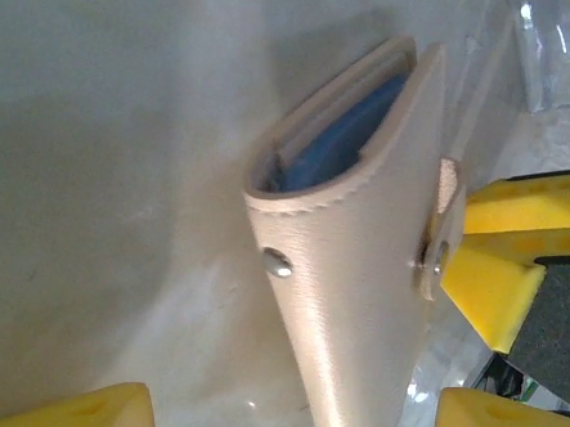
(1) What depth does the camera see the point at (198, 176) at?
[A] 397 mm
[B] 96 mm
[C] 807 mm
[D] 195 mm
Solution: [B] 96 mm
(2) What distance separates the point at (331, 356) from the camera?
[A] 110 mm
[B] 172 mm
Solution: [A] 110 mm
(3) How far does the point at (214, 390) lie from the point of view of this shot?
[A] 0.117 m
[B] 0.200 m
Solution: [A] 0.117 m
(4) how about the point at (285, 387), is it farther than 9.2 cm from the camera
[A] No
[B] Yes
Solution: [B] Yes
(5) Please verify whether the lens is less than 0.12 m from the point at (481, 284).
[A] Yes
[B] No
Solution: [B] No
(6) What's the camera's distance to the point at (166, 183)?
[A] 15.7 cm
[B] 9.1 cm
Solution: [B] 9.1 cm
